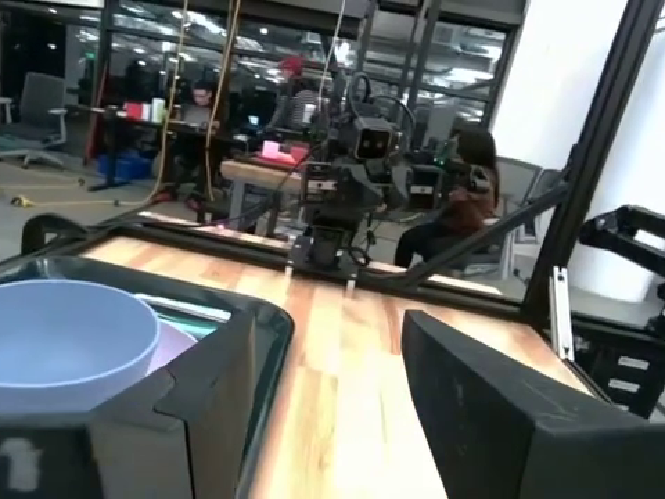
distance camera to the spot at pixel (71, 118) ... 15.6 ft
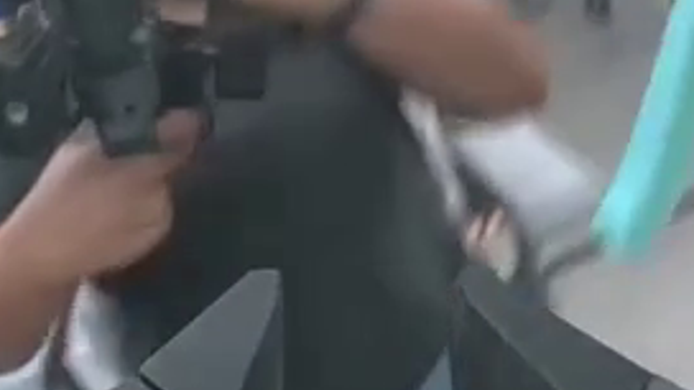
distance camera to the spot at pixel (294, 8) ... 2.0 ft
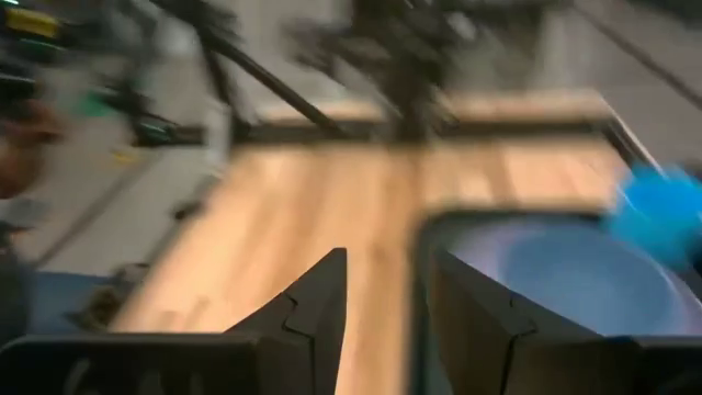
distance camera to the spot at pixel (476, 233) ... 1.6 ft
